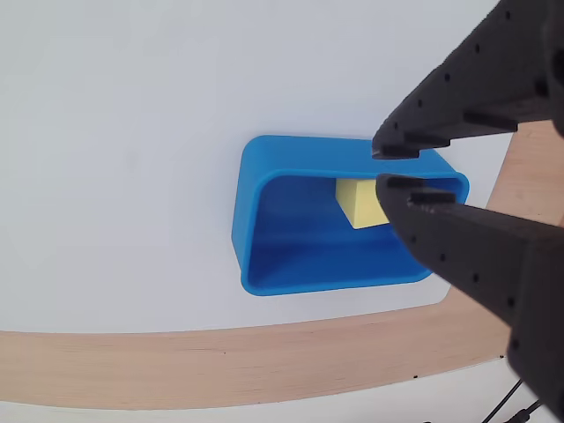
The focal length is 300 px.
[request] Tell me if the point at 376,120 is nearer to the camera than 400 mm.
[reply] Yes
